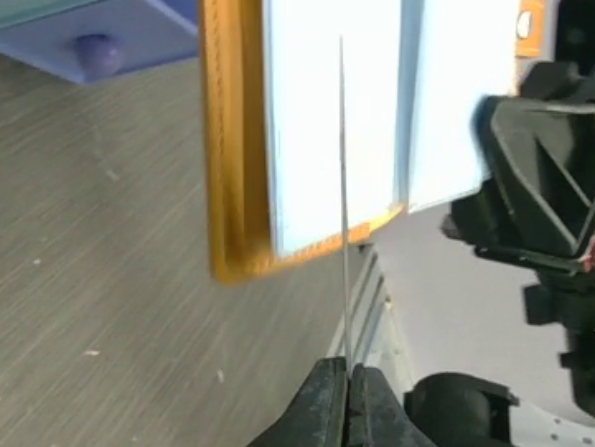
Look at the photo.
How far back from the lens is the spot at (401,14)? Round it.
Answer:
It's roughly 0.20 metres from the lens.
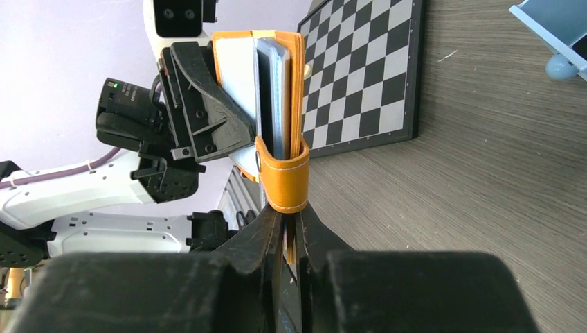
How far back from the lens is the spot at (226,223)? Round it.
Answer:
It's roughly 0.56 metres from the lens.
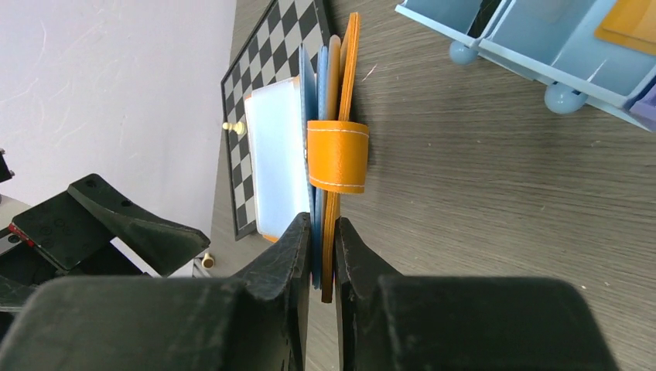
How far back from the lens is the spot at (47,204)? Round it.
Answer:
It's roughly 0.24 metres from the lens.
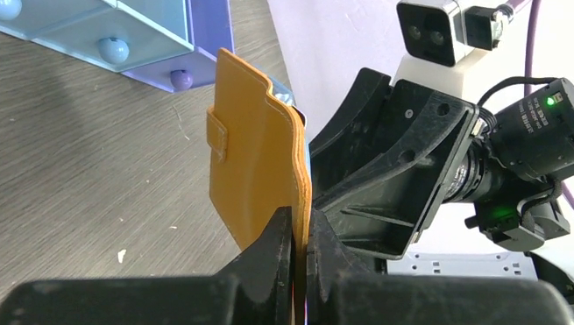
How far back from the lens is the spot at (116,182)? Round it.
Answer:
It's roughly 0.30 metres from the lens.
